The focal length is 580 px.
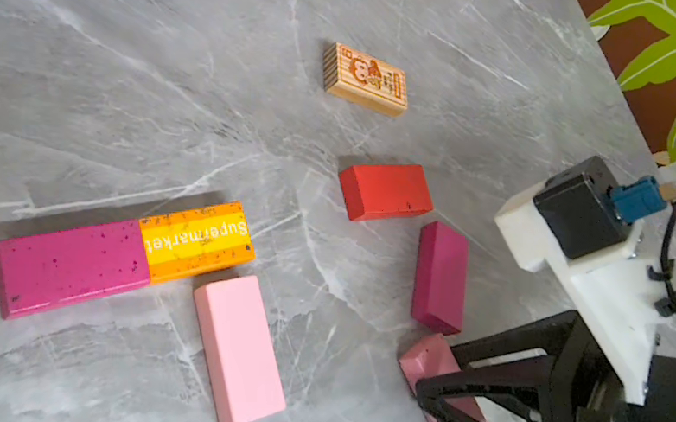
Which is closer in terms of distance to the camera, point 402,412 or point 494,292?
point 402,412

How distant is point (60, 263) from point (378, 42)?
28.2 centimetres

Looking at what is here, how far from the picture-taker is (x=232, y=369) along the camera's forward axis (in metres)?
0.264

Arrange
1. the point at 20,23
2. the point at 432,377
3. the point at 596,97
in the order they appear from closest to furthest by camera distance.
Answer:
the point at 20,23 < the point at 432,377 < the point at 596,97

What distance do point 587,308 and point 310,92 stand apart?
0.194 metres

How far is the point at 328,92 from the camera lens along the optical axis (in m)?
0.378

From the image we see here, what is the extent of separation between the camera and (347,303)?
1.109 feet

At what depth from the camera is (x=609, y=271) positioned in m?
0.267

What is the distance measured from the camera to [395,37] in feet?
1.456

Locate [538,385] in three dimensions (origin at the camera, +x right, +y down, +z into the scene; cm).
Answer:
(8.8, 7.3, 28.8)

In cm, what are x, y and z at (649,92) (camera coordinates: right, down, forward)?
(34.1, -12.8, 70.3)

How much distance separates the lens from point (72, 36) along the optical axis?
0.897 feet

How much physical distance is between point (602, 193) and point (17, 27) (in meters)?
0.273

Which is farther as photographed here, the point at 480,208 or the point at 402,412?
the point at 480,208

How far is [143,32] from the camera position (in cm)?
30.2

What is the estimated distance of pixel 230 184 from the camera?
0.310m

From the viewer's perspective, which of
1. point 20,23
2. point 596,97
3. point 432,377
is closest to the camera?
point 20,23

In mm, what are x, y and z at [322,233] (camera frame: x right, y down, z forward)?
(-12, 11, 341)

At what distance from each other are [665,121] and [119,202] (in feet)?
2.085

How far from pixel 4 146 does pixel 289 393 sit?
0.574 feet

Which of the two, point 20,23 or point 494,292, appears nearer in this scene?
point 20,23

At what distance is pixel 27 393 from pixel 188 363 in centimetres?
7.1

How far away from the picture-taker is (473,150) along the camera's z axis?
18.12 inches
